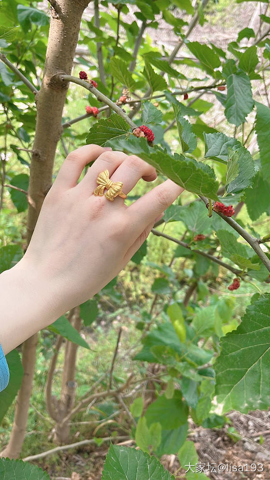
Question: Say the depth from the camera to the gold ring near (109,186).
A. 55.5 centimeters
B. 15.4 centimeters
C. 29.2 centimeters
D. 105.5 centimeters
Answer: C. 29.2 centimeters

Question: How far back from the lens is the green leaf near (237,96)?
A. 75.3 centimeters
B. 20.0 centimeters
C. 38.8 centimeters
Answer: C. 38.8 centimeters

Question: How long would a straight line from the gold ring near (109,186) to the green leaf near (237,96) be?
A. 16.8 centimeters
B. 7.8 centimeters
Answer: A. 16.8 centimeters

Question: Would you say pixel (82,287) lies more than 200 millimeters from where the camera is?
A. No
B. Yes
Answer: B. Yes

